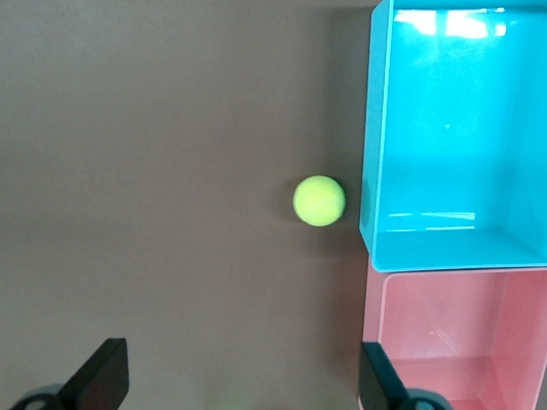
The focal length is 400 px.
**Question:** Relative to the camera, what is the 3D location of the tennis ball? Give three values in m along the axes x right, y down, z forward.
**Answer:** (0.059, -0.012, 0.505)

